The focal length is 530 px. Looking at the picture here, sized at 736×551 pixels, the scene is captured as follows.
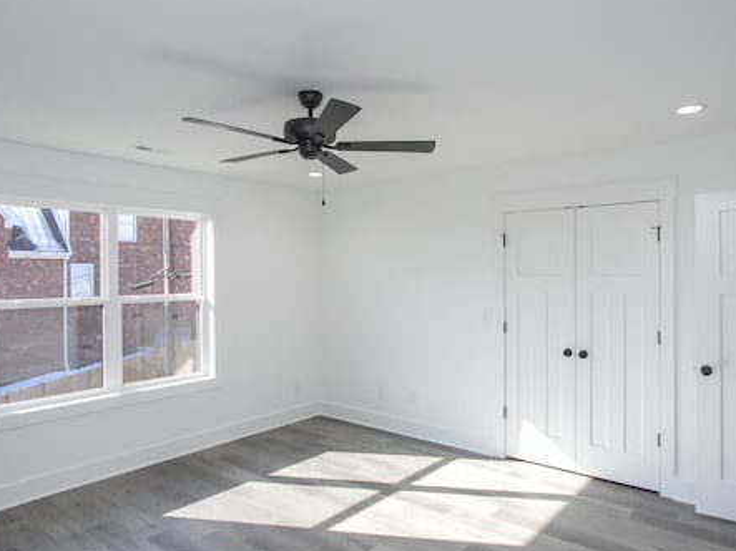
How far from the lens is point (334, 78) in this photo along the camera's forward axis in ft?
8.14

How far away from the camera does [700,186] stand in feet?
11.9

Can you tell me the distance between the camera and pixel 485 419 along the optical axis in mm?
4713

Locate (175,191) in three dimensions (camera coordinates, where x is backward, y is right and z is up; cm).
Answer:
(-464, -167, 73)

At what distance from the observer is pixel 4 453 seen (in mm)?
3718

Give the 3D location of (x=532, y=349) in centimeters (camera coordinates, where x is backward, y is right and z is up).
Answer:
(-444, 137, -61)

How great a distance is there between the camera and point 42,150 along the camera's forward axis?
386cm

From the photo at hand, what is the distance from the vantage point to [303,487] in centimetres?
398

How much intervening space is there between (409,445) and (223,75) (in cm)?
366

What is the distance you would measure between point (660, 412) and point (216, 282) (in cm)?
380

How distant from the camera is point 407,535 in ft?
10.7

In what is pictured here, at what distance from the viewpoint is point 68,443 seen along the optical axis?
404cm

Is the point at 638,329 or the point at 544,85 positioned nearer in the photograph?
the point at 544,85

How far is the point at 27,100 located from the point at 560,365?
13.2 ft

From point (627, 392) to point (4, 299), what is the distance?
4.55 m

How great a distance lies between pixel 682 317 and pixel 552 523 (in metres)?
1.68

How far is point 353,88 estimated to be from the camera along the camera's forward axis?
2619mm

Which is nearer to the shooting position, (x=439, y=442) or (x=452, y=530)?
(x=452, y=530)

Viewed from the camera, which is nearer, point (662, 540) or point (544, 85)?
point (544, 85)

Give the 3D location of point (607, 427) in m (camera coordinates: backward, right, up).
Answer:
(-4.05, 1.82, -1.15)

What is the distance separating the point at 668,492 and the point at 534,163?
8.64ft

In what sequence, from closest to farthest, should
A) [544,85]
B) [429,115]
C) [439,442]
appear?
[544,85] → [429,115] → [439,442]

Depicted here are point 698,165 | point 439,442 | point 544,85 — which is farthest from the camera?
point 439,442
